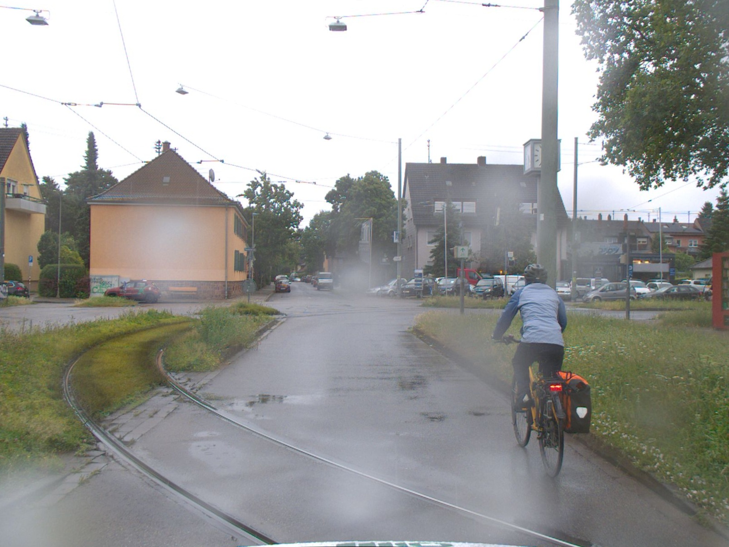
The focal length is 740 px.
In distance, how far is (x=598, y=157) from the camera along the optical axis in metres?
23.4

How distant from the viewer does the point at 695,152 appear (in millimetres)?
26235

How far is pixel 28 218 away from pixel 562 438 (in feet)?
218

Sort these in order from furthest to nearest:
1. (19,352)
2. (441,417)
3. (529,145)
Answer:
(529,145) → (19,352) → (441,417)

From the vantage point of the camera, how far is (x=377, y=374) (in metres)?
12.3

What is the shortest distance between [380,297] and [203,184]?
16.5 metres

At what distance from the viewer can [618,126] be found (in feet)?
80.2

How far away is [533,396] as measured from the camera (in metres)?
5.81

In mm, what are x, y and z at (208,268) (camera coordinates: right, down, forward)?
(-11535, -363, 54219)

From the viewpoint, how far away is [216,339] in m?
13.8

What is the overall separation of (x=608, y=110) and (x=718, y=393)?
18674mm

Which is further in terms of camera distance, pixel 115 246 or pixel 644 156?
pixel 115 246

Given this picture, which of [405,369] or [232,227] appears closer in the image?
[405,369]

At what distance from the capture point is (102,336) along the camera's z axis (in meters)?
17.7

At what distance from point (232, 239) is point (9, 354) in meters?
42.5

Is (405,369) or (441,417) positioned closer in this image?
(441,417)

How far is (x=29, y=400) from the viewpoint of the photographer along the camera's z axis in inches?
326

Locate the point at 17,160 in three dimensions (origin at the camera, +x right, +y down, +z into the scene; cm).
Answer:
(-2927, -906, 6159)

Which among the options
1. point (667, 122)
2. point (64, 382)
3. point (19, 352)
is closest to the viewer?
point (64, 382)

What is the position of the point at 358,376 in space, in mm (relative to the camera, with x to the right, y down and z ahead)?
(-97, 1595, 11955)

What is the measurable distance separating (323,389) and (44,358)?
17.2 feet

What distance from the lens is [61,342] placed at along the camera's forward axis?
15.0 metres

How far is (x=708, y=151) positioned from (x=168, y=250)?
1529 inches
